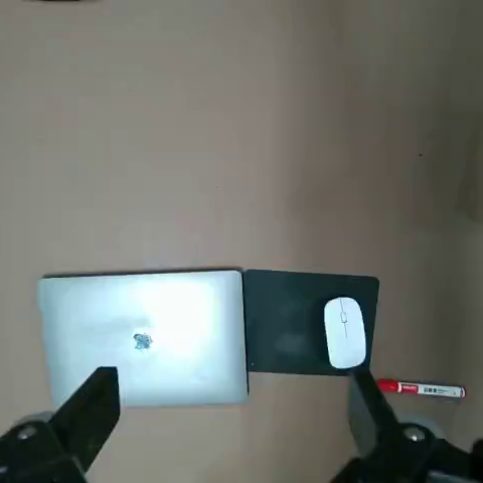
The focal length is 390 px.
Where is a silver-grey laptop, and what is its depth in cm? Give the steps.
Location: (169, 329)
Edge pixels: (44, 344), (243, 336)
Size in pixels = √((243 - 44)² + (344 - 336)²) = 199 px
Real size ≈ 30.4 cm
Distance = focal length · real size / size in pixels = 390 · 30.4 / 199 = 59.6 cm
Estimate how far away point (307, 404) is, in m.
0.623
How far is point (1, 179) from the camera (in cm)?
56.1
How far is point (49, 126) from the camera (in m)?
0.552
